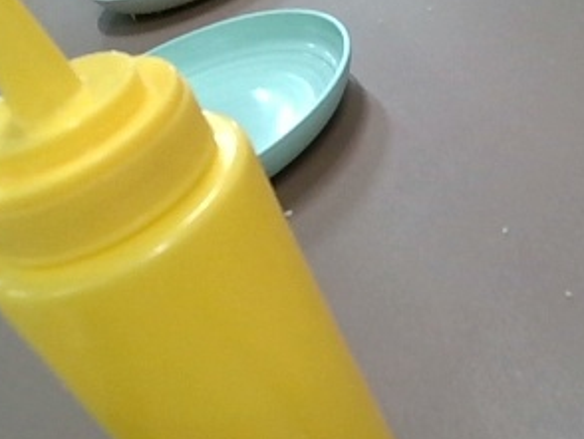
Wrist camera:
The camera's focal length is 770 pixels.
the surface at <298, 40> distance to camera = 0.47 meters
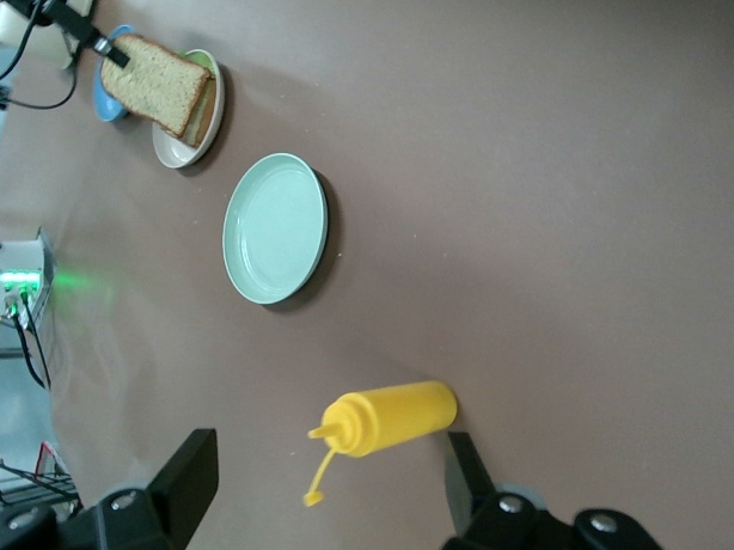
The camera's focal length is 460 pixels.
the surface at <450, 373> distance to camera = 0.45 meters
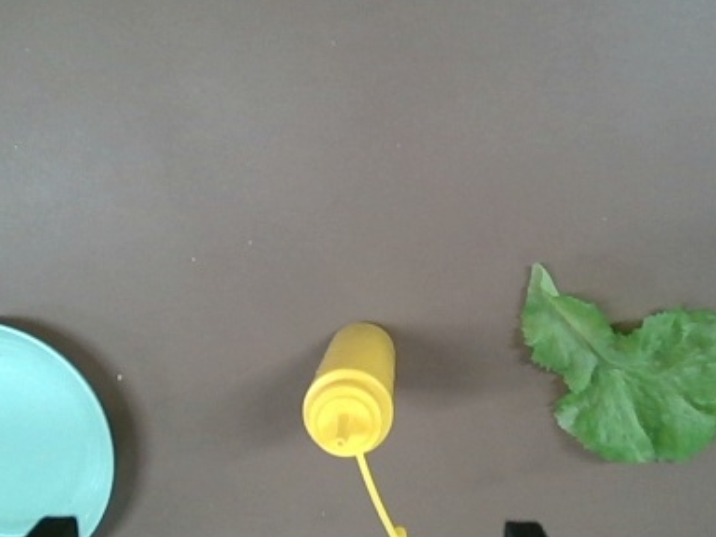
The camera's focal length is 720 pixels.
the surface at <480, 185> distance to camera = 0.49 meters
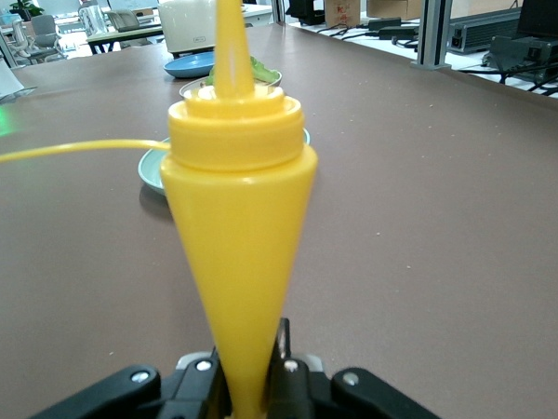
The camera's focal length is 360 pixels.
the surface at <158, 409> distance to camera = 0.10 meters
